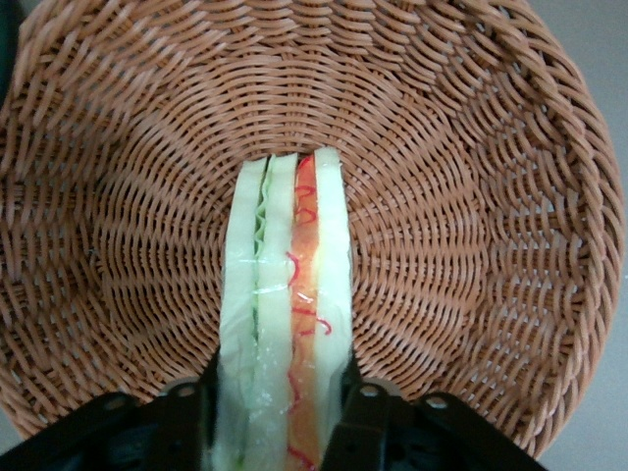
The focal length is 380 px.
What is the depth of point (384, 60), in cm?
18.9
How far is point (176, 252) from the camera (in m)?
0.208
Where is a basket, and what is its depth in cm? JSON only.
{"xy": [471, 196], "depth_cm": 20.1}
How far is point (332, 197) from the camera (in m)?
0.164
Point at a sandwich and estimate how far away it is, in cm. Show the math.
Location: (289, 325)
Edges: (222, 305), (351, 314)
Apparent size = sqrt((351 - 222)**2 + (314 - 305)**2) = 129 px
Physical size ~ 4.8 cm
Depth = focal length * physical size / apparent size = 380 * 4.8 / 129 = 14.1 cm
